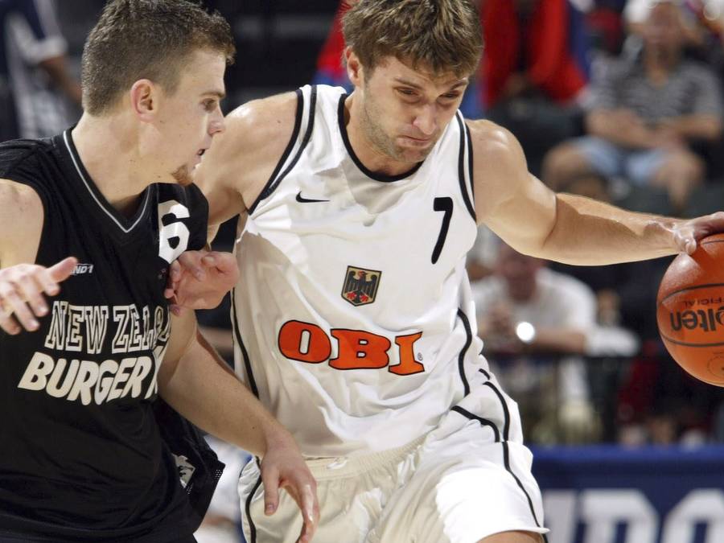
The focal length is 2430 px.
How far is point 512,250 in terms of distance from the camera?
12734 millimetres

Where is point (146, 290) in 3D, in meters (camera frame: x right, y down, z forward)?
(-0.52, 0.05, 5.91)

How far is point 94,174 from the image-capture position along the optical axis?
5.71 metres

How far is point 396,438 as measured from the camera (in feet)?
22.5

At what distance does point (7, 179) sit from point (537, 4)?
1078 cm

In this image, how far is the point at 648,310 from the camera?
13.6 meters

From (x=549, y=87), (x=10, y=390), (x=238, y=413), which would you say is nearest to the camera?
(x=10, y=390)

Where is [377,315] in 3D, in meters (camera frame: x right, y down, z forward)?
(0.04, 0.12, 6.78)

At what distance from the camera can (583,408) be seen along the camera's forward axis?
461 inches

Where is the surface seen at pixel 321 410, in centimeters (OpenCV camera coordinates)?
(-11, 39, 686)

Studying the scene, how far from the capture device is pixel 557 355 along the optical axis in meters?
11.5

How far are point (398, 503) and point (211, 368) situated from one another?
0.66 metres

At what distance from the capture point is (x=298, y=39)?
17293 millimetres

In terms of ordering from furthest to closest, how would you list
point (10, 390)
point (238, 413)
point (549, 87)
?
point (549, 87) > point (238, 413) > point (10, 390)

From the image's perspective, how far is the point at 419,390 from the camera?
6.93m

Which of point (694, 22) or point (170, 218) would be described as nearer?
point (170, 218)

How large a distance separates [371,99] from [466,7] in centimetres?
36

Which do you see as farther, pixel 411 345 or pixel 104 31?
pixel 411 345

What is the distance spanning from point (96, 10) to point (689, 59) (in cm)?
450

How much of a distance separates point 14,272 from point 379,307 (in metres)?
2.62

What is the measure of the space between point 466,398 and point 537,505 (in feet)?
1.90

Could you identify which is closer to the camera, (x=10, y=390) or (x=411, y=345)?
(x=10, y=390)

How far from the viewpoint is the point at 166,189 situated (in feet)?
20.4
